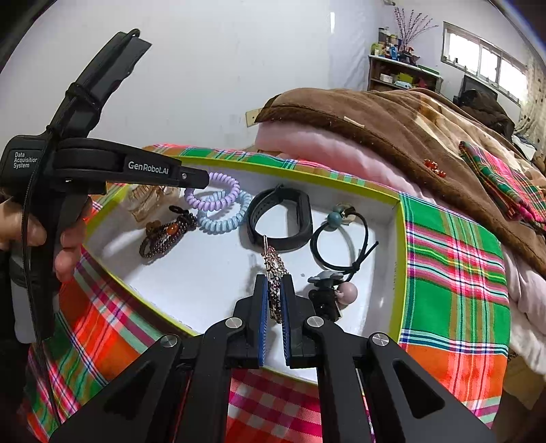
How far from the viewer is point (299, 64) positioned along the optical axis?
101.4 cm

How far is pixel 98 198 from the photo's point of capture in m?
0.240

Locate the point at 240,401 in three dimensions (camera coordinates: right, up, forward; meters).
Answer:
(-0.019, -0.105, 0.094)

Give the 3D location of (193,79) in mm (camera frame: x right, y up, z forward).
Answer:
(-345, 661, 711)

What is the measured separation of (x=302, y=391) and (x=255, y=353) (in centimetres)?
6.8

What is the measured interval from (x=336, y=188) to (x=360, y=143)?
0.625ft

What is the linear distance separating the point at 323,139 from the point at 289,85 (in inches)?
41.00

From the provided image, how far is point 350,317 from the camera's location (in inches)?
4.96

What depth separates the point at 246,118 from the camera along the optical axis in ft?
3.371

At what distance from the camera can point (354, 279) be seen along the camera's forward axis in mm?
144

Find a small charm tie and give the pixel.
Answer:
(336, 295)

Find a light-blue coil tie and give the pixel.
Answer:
[224,218]

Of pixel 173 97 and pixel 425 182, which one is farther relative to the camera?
pixel 173 97

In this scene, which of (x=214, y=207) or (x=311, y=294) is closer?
(x=311, y=294)

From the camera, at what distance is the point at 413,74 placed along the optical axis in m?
1.265

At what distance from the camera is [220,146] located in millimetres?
1028

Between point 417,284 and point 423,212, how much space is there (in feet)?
0.308

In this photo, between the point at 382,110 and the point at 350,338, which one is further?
the point at 382,110

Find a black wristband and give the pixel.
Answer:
[283,218]

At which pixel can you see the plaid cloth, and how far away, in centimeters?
[450, 259], 14.6 centimeters

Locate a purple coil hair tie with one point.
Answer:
(218,194)

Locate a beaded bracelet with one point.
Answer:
[166,235]

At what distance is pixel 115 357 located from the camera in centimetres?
10.5
